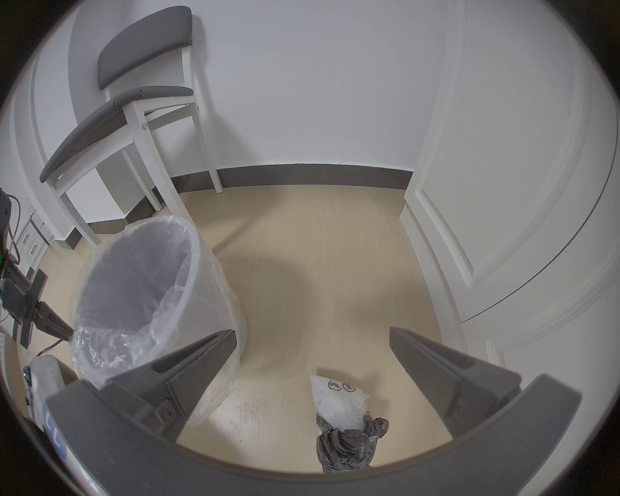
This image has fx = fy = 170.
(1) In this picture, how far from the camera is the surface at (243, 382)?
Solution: 25.8 centimeters.
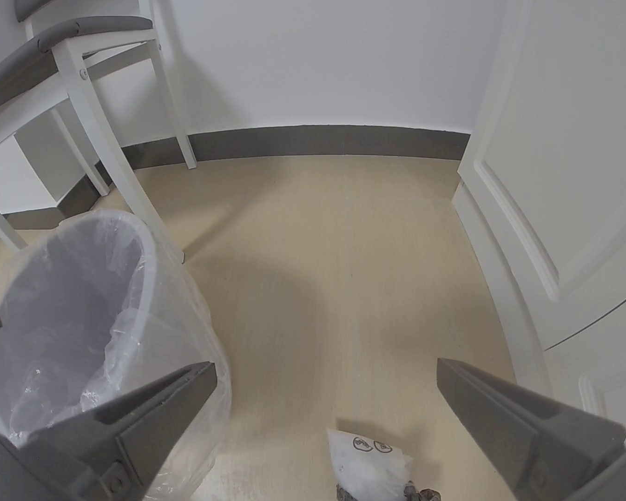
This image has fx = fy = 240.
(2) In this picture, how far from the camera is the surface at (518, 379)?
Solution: 27.4 centimeters.
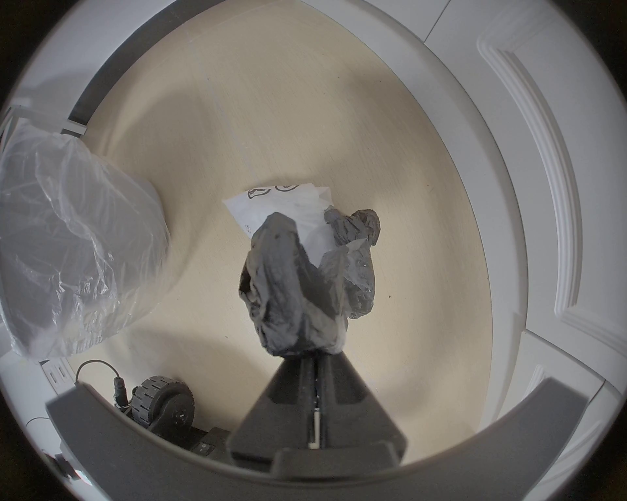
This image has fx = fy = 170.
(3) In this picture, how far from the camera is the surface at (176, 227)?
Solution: 20.6 centimeters.
